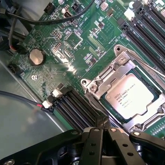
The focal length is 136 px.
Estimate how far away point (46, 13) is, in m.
0.165
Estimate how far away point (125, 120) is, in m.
0.157
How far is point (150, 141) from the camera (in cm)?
8.7
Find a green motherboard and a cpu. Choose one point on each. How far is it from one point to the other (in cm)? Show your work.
Green motherboard: at (85, 45), depth ≈ 16.1 cm
Cpu: at (130, 99), depth ≈ 15.1 cm
Difference in the image plane ≈ 8.1 cm
Depth difference = 16.1 - 15.1 = 1.0 cm
Total distance = √(difference in the image plane² + depth difference²) = √(8.1² + 1.0²) = 8.2 cm
